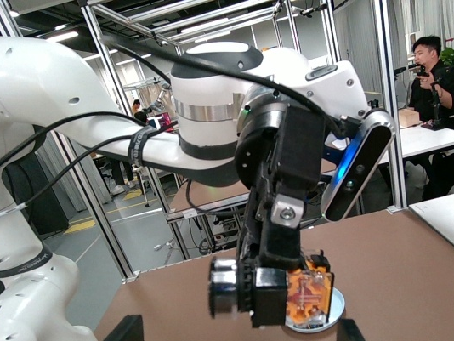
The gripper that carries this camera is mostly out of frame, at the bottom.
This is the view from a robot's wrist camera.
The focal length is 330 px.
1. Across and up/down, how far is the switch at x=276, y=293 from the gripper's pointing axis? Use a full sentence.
To center the switch at x=276, y=293 on the tool axis, the gripper moves 21mm right and 22mm down.
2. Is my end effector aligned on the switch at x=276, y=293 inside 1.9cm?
no
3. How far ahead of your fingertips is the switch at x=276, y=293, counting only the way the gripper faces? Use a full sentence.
The axial distance from the jaws to the switch at x=276, y=293 is 96mm.
